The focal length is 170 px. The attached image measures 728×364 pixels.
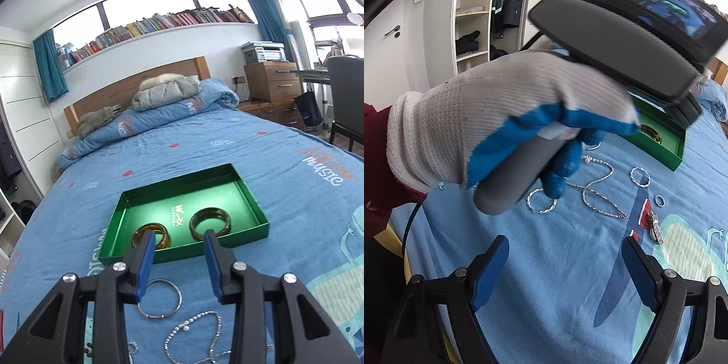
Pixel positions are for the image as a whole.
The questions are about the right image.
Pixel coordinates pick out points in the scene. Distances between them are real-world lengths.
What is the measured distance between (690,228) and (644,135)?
196 mm

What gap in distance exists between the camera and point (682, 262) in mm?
174

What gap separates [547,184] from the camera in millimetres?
108

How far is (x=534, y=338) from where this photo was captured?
5.17 inches

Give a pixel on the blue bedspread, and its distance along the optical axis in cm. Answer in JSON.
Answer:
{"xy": [561, 280], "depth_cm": 17.5}

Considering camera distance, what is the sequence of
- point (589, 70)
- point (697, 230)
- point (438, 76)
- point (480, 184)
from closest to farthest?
point (589, 70), point (480, 184), point (697, 230), point (438, 76)

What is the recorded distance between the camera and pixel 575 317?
0.146 meters

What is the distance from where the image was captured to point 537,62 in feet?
0.174

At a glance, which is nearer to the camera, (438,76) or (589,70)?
(589,70)

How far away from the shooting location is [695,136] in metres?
0.420

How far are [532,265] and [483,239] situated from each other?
0.071 metres

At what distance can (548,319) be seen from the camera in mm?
145

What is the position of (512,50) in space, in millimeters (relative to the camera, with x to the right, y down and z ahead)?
(-370, -1273, 1297)

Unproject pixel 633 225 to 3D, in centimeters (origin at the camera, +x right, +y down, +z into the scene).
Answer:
(12.2, 6.1, 21.4)

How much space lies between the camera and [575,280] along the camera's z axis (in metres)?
0.174

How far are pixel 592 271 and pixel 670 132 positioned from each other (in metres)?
0.446

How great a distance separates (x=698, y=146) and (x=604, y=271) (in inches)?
19.64

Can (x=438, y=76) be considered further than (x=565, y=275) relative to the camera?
Yes
